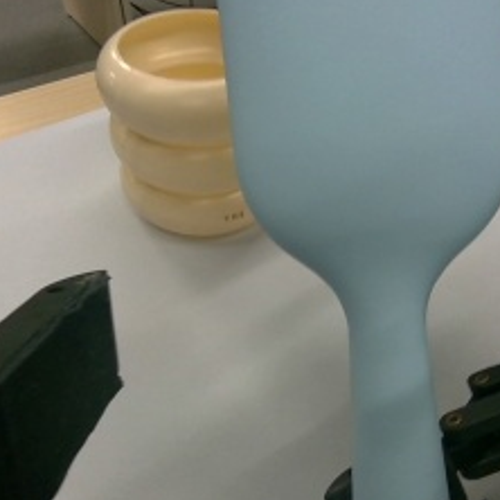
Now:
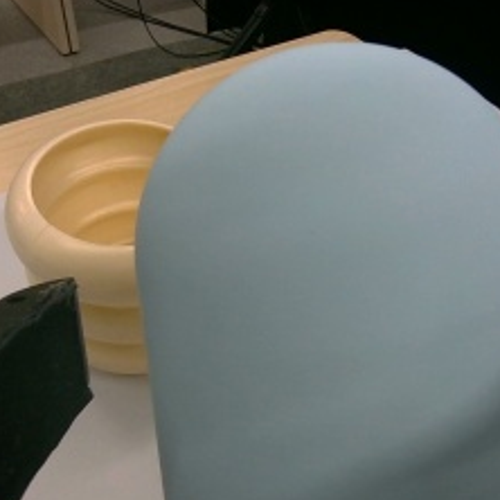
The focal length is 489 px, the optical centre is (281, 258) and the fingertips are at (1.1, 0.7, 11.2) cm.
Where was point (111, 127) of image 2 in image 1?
[183, 16]
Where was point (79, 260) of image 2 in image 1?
[165, 97]
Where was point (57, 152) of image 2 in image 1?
[139, 37]
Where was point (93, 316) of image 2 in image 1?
[172, 161]
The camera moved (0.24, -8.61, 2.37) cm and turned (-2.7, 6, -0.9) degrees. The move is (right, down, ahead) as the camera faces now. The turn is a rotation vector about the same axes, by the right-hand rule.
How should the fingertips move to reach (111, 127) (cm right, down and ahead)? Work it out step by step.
In image 1: (183, 16)
Lens distortion: small
Corrected for the turn = (183, 16) rotated by (2.7, -6, 0.9) degrees = (129, -23)
Parallax in y = -23 − 127 = -150 px
Pixels from centre = -23 − 258 = -281 px
Depth = (focal length × move down − pixels from centre × move ahead) / parallax = (489 × (-8.61) − (-281) × 2.37) / (-150) = (-4210.29 − (-665.97)) / (-150) = -3544.32 / (-150) = 23.6 cm
Right of the camera = (x − centre x) × depth / focal length = (111 − 281) × 23.6 / 489 = -8.2 cm
Down from the camera = (y − centre y) × depth / focal length = (127 − 258) × 23.6 / 489 = -6.3 cm
From the fingertips = (right, down, depth) − fingertips = (-8.2, -6.3, 23.6) − (1.1, 0.7, 11.2) = (-9.3, -7.0, 12.4) cm
If I closed now, would that point be between the fingertips? no
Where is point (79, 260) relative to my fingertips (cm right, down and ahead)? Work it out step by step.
In image 1: (165, 97)
Lens distortion: small
Corrected for the turn = (165, 97) rotated by (2.7, -6, 0.9) degrees = (110, 63)
Parallax in y = 63 − 260 = -197 px
Pixels from centre = 63 − 258 = -195 px
Depth = (focal length × move down − pixels from centre × move ahead) / parallax = (489 × (-8.61) − (-195) × 2.37) / (-197) = (-4210.29 − (-462.15)) / (-197) = -3748.14 / (-197) = 19.0 cm
Right of the camera = (x − centre x) × depth / focal length = (79 − 281) × 19.0 / 489 = -7.8 cm
Down from the camera = (y − centre y) × depth / focal length = (260 − 258) × 19.0 / 489 = 0.1 cm
From the fingertips = (right, down, depth) − fingertips = (-7.8, 0.1, 19.0) − (1.1, 0.7, 11.2) = (-8.9, -0.6, 7.8) cm
If I closed now, would that point be between the fingertips? no
